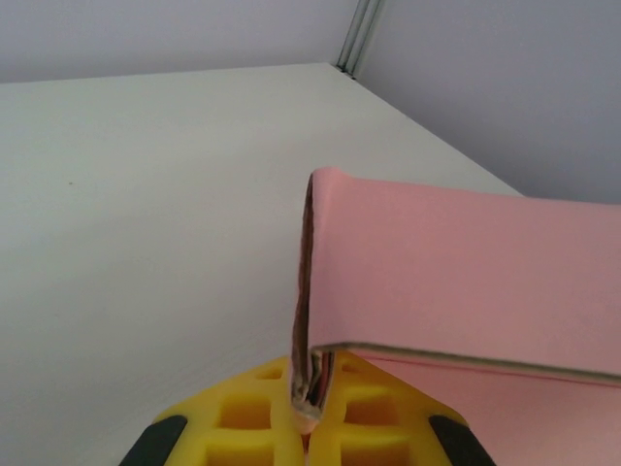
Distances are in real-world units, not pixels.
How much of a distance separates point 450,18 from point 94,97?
0.56 meters

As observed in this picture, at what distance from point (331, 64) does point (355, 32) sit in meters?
0.07

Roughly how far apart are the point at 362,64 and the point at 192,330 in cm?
68.8

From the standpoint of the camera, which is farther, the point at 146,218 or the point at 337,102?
the point at 337,102

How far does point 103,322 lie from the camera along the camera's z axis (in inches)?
9.54

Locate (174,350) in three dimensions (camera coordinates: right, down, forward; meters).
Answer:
(-0.085, 0.076, 0.243)

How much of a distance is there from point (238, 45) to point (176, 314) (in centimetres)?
47.5

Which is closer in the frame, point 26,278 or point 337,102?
point 26,278

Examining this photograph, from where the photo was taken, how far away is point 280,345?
0.880 feet

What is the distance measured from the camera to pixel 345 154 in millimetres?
487

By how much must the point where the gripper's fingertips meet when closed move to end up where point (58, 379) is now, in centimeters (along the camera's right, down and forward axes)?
(-14.2, 4.8, 11.9)

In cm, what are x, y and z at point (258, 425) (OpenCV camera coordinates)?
(-0.9, 3.6, 7.1)

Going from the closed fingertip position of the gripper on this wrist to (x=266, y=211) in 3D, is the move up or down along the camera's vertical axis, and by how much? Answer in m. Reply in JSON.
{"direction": "up", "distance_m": 0.056}

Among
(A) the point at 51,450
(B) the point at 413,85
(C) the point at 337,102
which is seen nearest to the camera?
(A) the point at 51,450

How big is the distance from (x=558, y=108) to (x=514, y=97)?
0.213 feet

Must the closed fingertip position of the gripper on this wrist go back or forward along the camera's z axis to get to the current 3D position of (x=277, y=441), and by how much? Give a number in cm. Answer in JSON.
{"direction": "back", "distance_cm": 3.6}

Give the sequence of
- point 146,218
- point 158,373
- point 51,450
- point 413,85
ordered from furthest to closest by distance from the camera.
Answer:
point 413,85 → point 146,218 → point 158,373 → point 51,450

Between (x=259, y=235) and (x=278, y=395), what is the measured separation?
0.27 meters

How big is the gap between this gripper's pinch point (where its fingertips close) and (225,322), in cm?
18.7

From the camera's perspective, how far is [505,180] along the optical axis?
649mm

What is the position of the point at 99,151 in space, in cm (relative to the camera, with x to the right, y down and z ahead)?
(-19.5, -7.6, 35.4)

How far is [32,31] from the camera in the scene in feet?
1.29

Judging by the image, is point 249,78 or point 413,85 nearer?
point 249,78

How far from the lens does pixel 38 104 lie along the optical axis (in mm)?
375

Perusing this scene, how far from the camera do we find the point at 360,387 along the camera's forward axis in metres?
0.07

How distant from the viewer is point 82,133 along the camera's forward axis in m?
0.36

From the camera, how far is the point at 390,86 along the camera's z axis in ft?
2.45
